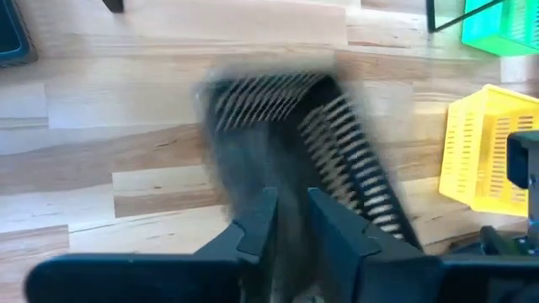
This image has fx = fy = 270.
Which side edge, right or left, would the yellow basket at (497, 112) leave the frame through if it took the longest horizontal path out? left
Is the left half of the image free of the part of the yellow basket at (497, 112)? yes
